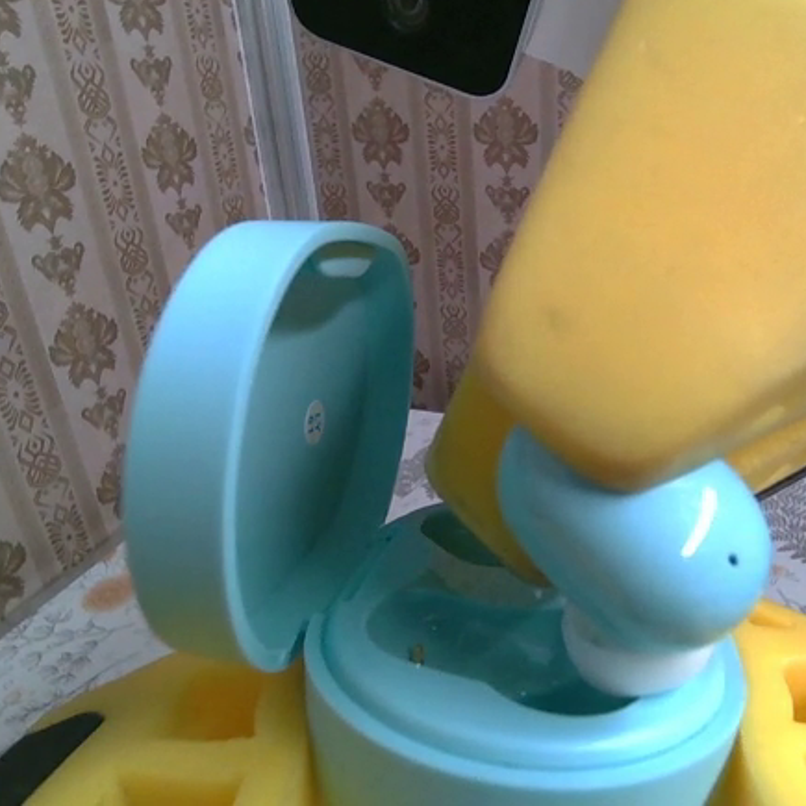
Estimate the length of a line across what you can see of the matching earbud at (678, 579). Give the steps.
True size ≈ 1.6 cm
Edge pixels: (530, 556), (760, 592)
Size in the image = √((760 − 530)² + (592 − 556)²) = 233 px
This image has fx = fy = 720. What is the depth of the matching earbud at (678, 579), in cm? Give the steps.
Depth = focal length × true size ÷ size in the image = 720 × 1.6 ÷ 233 = 4.9 cm
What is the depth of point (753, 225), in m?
0.044
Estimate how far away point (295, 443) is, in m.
0.071
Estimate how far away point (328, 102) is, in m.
0.772
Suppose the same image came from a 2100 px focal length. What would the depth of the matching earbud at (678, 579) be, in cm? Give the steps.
Depth = focal length × true size ÷ size in the image = 2100 × 1.6 ÷ 233 = 14.4 cm
